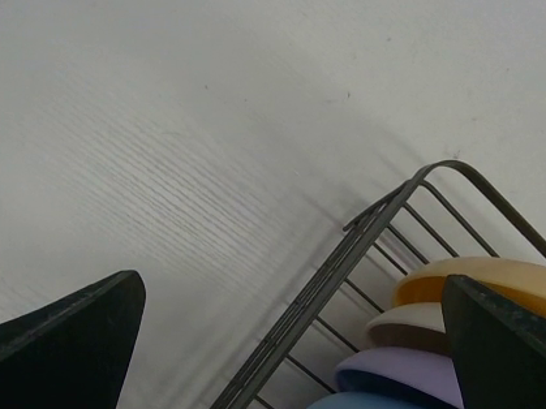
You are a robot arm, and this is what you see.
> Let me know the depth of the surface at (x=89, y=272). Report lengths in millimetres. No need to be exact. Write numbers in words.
Two hundred ninety-nine millimetres.
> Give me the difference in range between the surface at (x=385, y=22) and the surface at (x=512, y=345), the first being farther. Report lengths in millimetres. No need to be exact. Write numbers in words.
Two hundred seventy millimetres.
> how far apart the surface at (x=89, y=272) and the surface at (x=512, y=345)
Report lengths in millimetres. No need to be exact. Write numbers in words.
Two hundred fifty-four millimetres.
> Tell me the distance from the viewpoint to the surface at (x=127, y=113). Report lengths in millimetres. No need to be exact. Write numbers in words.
Three hundred thirteen millimetres.
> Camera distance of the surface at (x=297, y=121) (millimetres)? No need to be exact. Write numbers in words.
Three hundred forty-one millimetres.
